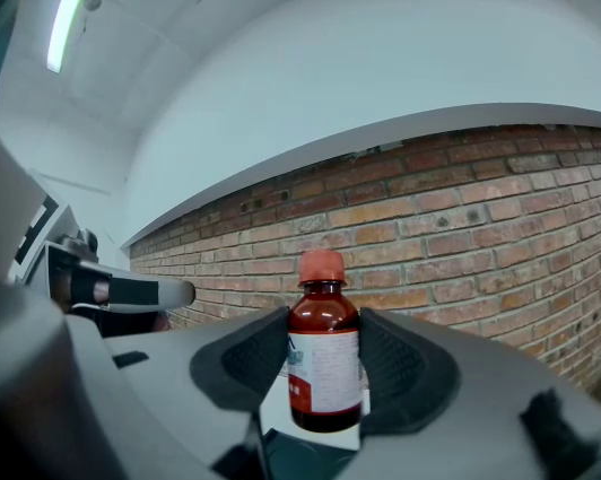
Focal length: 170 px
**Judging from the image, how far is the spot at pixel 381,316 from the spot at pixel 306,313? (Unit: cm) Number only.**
4.2

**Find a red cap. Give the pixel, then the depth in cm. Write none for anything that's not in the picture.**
322,264, 10.3 cm

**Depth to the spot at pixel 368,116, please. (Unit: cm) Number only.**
30.4

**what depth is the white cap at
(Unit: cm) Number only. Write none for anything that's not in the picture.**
none

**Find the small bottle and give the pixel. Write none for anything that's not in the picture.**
324,354

